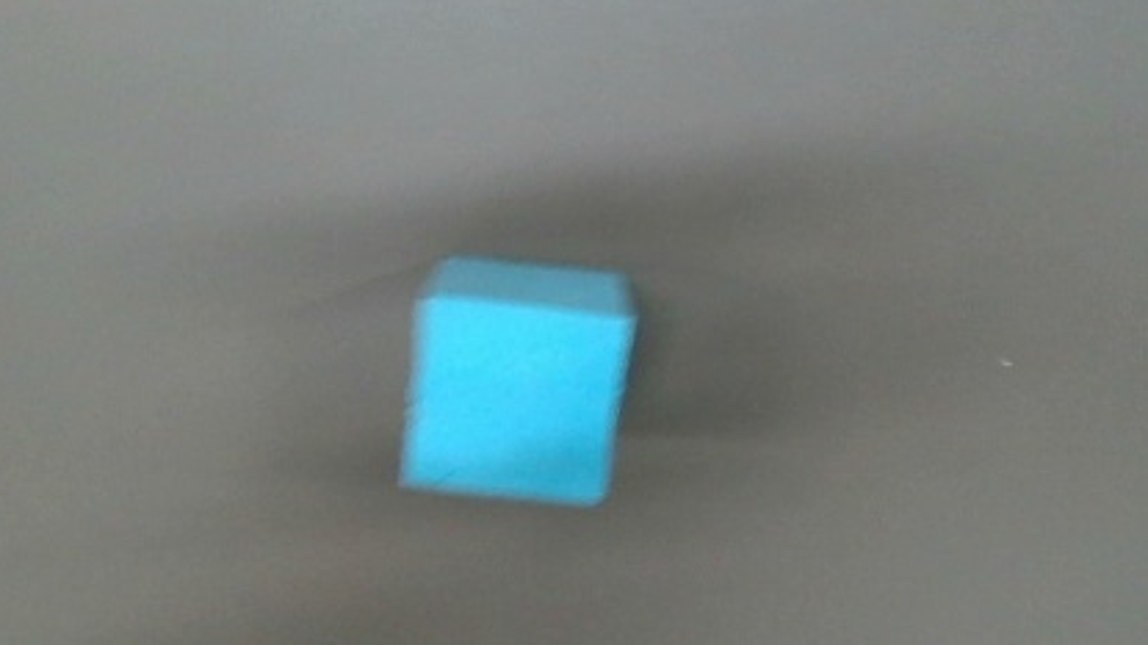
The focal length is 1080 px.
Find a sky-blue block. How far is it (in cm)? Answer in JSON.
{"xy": [521, 347], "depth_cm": 31.5}
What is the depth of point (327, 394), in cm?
38.3
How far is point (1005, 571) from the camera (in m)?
0.404
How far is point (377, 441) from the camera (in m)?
0.388
